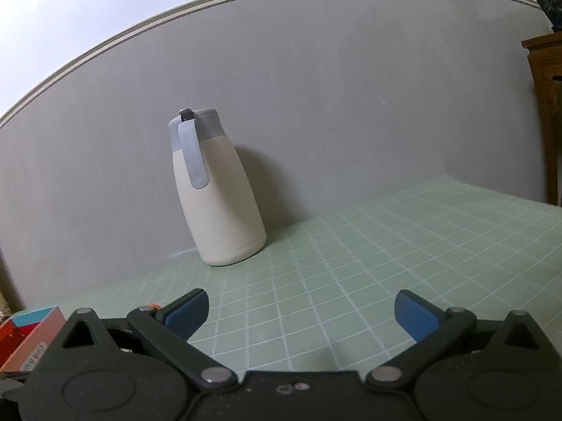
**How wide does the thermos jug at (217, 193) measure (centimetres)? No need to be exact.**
12 cm.

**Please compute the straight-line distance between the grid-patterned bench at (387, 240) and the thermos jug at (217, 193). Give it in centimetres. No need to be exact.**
27 cm.

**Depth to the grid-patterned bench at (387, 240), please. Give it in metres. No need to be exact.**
0.40 m.

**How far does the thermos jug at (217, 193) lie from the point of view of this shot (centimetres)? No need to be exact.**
44 cm.

